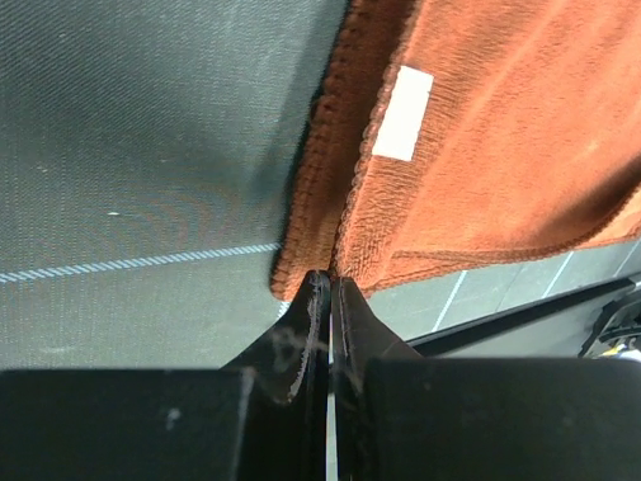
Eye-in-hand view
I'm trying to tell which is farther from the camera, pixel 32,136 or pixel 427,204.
pixel 427,204

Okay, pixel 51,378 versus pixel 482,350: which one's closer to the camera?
pixel 51,378

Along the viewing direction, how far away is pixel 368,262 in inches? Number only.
7.0

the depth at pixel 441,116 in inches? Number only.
6.4

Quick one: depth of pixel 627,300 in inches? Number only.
16.5

